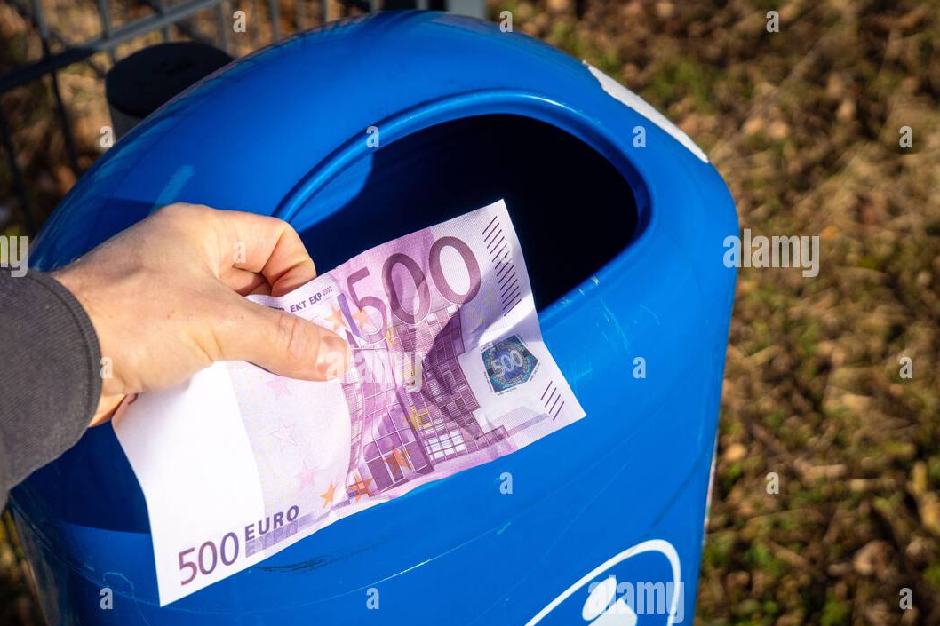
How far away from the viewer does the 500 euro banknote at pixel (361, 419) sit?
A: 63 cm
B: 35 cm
A
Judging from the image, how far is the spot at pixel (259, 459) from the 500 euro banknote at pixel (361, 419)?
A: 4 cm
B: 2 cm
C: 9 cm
A
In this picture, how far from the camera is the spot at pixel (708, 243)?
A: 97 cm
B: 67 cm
B
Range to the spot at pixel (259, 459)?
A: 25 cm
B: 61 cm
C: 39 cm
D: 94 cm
B
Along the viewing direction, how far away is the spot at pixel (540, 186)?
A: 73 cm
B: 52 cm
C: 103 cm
A
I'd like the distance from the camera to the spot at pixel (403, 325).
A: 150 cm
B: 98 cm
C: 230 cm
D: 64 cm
D
